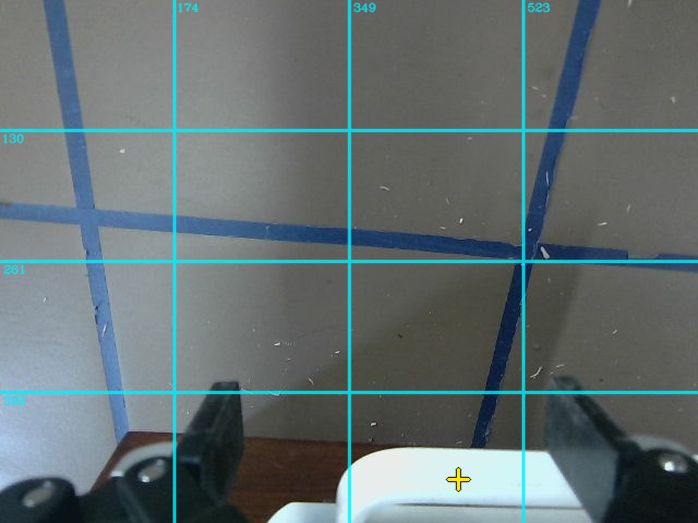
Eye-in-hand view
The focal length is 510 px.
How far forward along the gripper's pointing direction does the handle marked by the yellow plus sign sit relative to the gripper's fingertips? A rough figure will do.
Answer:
approximately 30mm
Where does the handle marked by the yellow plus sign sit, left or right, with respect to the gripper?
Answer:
right
